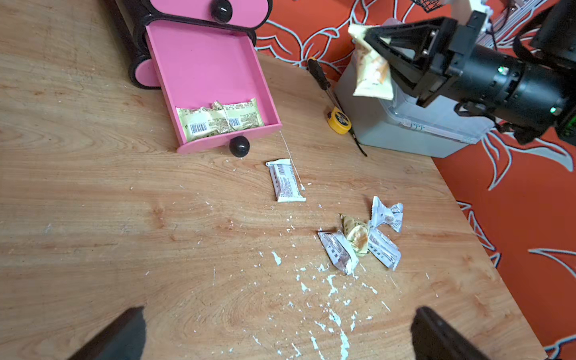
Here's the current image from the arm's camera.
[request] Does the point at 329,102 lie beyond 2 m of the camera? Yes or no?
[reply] no
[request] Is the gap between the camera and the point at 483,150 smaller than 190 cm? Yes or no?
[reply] yes
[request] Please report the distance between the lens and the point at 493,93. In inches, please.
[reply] 10 in
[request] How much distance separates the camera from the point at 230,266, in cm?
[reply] 34 cm
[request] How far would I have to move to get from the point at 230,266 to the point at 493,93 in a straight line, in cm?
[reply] 33 cm
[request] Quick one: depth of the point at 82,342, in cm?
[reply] 23 cm
